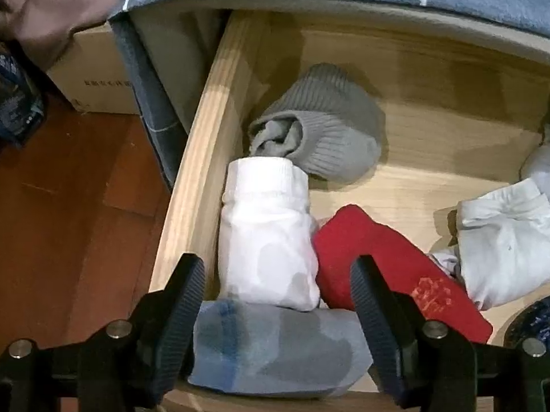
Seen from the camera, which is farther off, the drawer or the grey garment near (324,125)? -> drawer
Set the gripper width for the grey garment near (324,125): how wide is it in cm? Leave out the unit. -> 7.3
